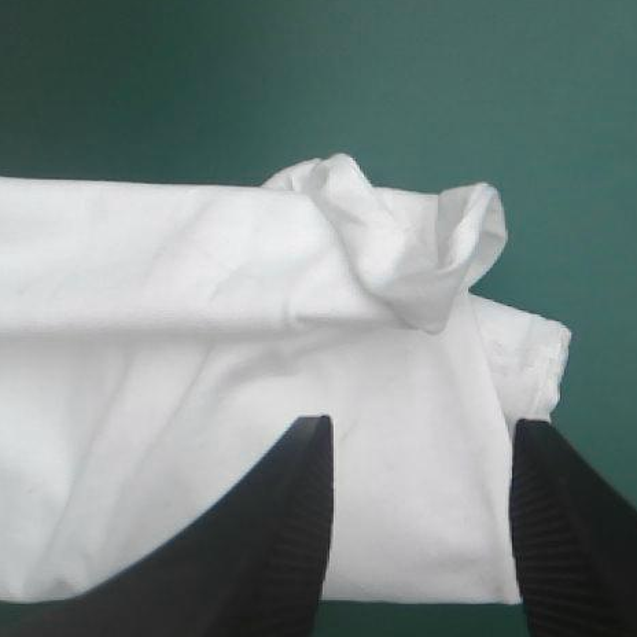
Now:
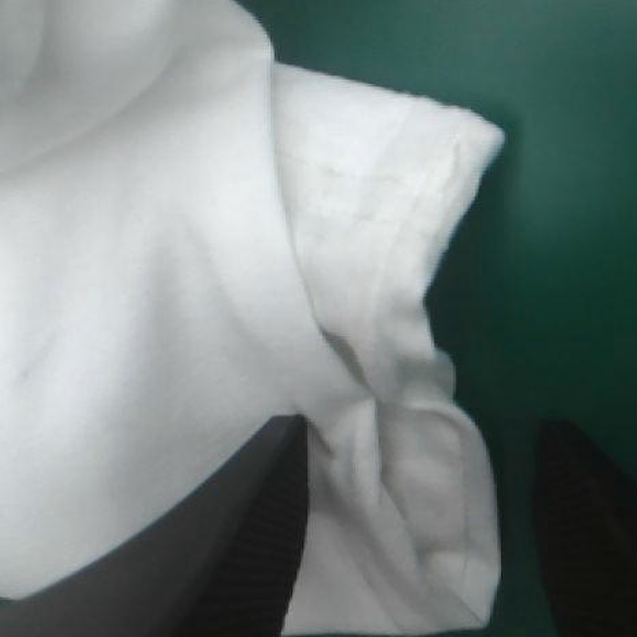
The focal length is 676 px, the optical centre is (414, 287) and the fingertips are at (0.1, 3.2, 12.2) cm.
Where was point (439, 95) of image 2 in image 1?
[543, 314]
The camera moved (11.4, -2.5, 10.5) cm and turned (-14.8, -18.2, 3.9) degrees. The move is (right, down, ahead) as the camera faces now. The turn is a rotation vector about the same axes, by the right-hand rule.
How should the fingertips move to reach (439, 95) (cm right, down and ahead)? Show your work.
Match in image 1: (543, 314)
Lens distortion: small
Corrected for the turn = (543, 314) rotated by (14.8, 18.2, -3.9) degrees = (792, 109)
Disparity in x = 792 − 439 = 353 px
Pixels from centre = 792 − 414 = 378 px
Depth = (focal length × move right − pixels from centre × move ahead) ÷ disparity = (676 × 11.4 − 378 × 10.5) ÷ 353 = (7706.4 − 3969) ÷ 353 = 3737.4 ÷ 353 = 10.6 cm
Right of the camera = (x − centre x) × depth ÷ focal length = (439 − 414) × 10.6 ÷ 676 = 0.4 cm
Down from the camera = (y − centre y) × depth ÷ focal length = (95 − 287) × 10.6 ÷ 676 = -3.0 cm
Offset = (right, down, depth) − fingertips = (0.4, -3.0, 10.6) − (0.1, 3.2, 12.2) = (0.3, -6.2, -1.6) cm
Between the fingers? no
